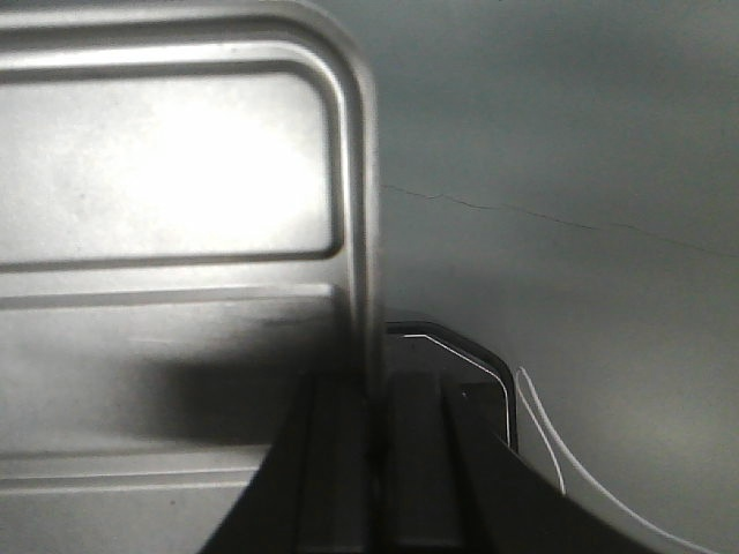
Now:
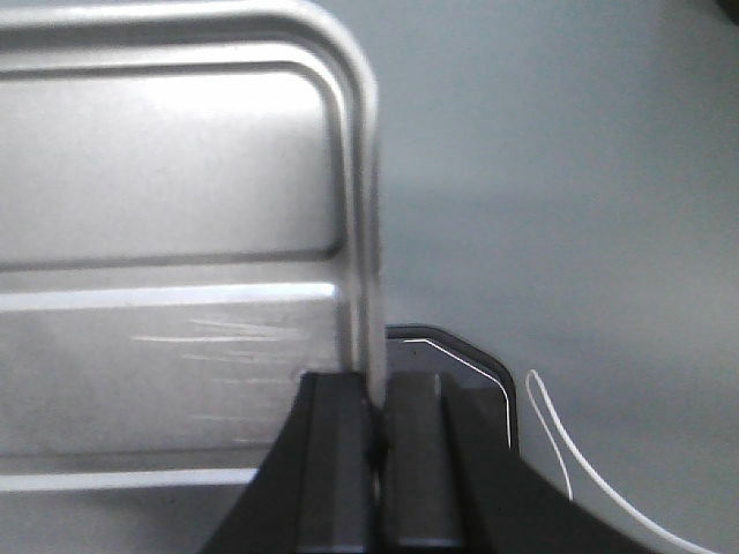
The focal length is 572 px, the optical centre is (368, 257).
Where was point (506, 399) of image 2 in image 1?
[505, 394]
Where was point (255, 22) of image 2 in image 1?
moved
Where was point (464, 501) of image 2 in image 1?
on the gripper
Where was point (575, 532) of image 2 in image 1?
on the gripper
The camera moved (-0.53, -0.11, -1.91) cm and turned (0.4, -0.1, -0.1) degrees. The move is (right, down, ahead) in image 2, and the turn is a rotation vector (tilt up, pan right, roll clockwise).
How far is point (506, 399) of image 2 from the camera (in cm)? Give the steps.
Match in image 1: (505, 394)
Lens distortion: small
Corrected for the turn = (505, 394) rotated by (-0.4, 0.1, 0.1) degrees = (506, 399)
Parallax in x = 506 - 506 = 0 px, too small to triangulate
Depth ~ 80.6 cm
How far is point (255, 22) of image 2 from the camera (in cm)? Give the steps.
Match in image 1: it moved, so can't triangulate
Depth ~ 11.0 cm
